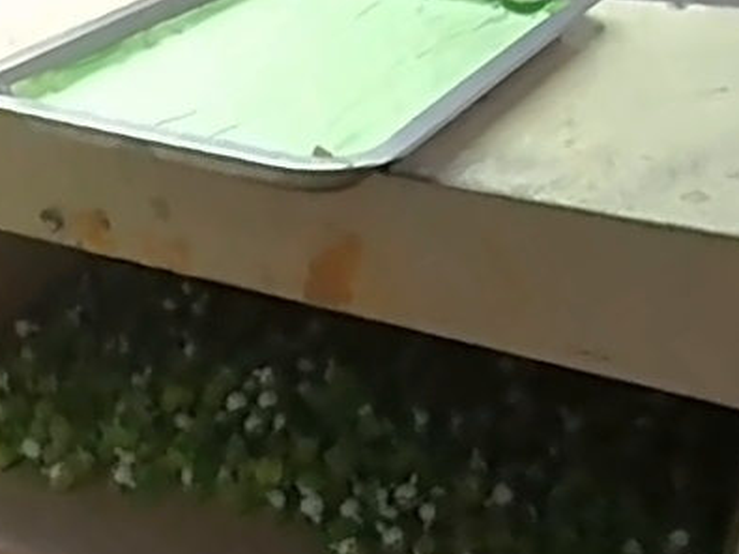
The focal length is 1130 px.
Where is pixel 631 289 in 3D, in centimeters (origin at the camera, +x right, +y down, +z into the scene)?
(9.6, 0.6, 45.3)

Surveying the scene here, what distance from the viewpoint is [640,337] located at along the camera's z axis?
0.46 metres

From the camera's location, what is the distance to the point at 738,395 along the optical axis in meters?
0.46

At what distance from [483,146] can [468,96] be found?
0.86 inches

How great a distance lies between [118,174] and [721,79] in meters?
0.28

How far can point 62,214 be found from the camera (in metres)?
0.55

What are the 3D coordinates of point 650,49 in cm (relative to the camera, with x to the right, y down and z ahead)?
(13.5, -11.1, 61.8)

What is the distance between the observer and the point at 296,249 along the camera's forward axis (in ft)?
1.64

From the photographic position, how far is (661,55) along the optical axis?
23.81 inches

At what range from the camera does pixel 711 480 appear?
0.74 metres

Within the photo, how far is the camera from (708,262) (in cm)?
43.8

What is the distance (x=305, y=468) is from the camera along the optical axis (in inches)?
26.72

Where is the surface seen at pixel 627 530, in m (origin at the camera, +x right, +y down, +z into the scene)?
(0.146, 0.148, 0.674)

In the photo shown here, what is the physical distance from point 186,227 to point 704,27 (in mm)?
297

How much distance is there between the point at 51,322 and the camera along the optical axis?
83.7 cm

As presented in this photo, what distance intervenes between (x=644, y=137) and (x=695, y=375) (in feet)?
0.34

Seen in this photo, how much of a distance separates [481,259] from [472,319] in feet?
0.09
